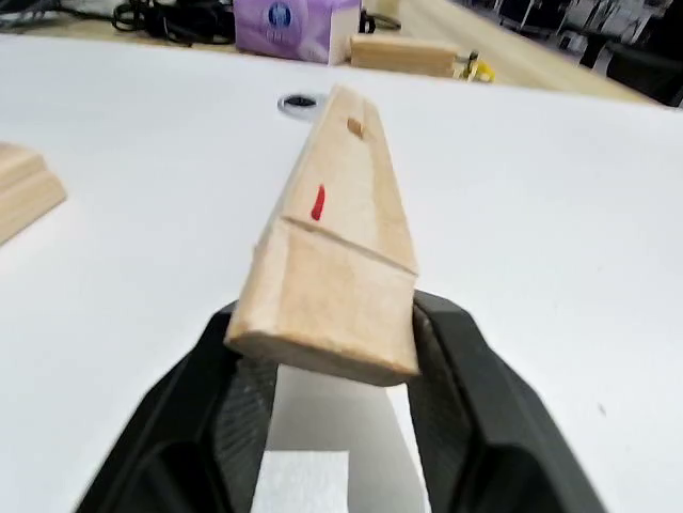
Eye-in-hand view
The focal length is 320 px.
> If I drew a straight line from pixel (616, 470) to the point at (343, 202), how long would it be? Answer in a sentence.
Pixel (616, 470) and the point at (343, 202) are 0.118 m apart.
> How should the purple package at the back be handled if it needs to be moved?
Grip it gently by its sides so that it doesn't get crushed.
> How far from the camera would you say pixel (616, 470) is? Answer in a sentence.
In camera coordinates, pixel (616, 470) has a depth of 0.098 m.
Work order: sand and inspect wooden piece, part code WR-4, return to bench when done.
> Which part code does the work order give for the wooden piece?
WR-4
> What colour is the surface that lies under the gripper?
White
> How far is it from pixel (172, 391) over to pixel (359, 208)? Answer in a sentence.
The vector from pixel (172, 391) to pixel (359, 208) has a length of 0.072 m.
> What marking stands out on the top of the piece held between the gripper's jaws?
a short red streak
